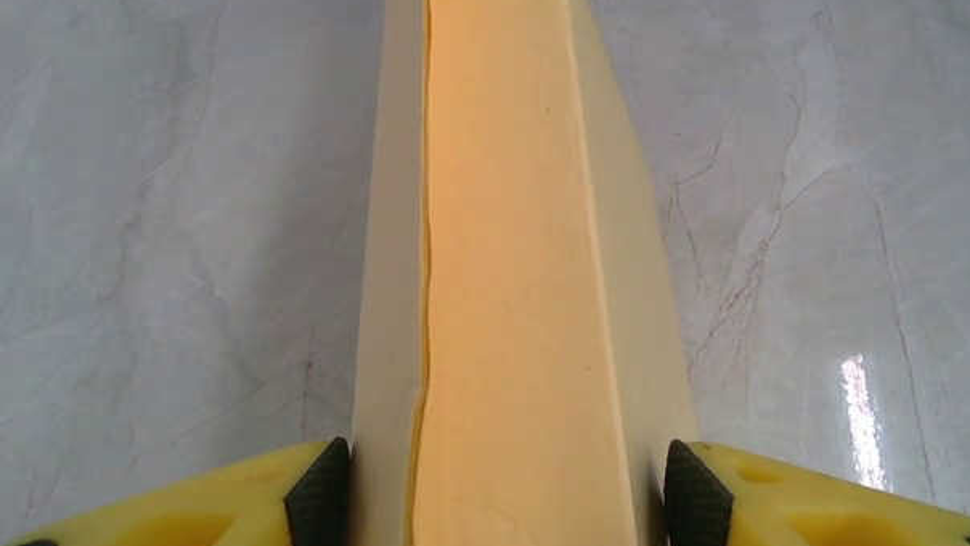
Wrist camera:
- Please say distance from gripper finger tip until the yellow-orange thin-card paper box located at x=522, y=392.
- Something like 1.6 centimetres.
